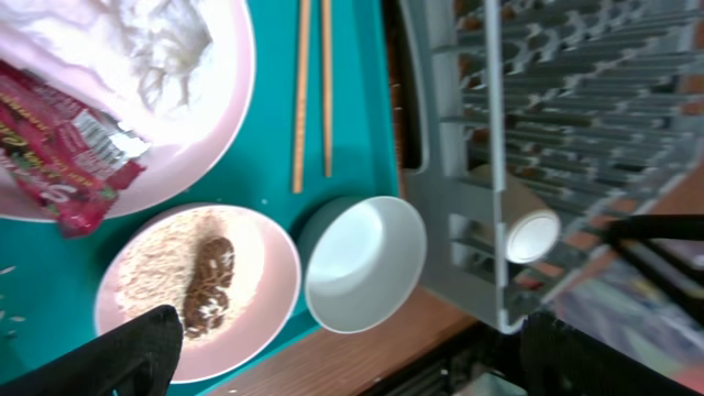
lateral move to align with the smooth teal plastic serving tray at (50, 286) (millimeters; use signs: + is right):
-181
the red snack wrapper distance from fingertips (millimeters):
173
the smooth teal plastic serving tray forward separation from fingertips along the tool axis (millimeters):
96
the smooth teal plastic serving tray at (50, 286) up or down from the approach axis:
down
